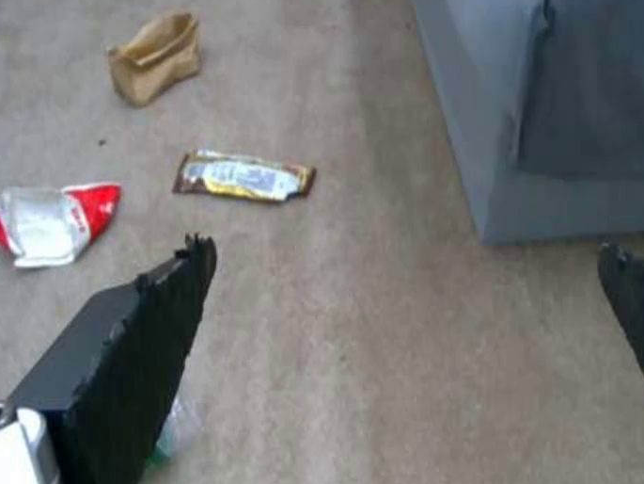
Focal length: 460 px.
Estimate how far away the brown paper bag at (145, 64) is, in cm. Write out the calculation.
True size ≈ 16.8 cm
Endpoints: (114, 84), (198, 32)
Apparent size = √((198 − 114)² + (84 − 32)²) = 99 px
Distance from the camera = focal length × true size ÷ apparent size = 460 × 16.8 ÷ 99 = 78.1 cm
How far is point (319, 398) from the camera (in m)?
0.504
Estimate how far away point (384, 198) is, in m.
0.674
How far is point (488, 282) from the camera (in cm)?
58.5
